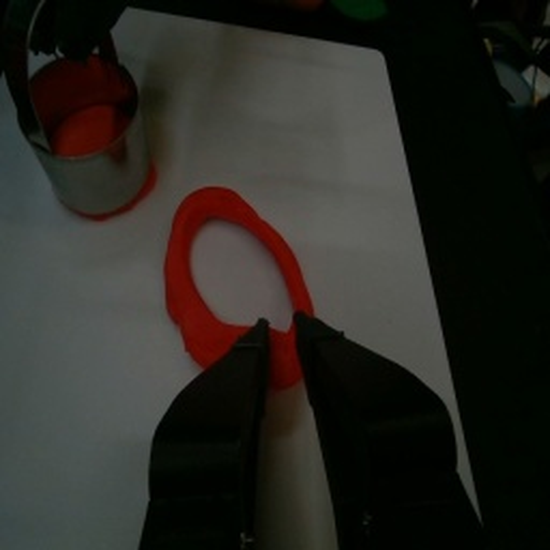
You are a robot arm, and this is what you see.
1. Which is the more distant of the cutter at pixel (87, 134) and pixel (327, 228)?
Pixel (327, 228).
2. quick q: pixel (254, 402) farther from cam than the white cutting board at pixel (344, 151)? Yes or no?
No.
3. Checking: how far is pixel (288, 293) from my camera right now?
7.1 inches.
4. Range to pixel (389, 383)?
3.3 inches.
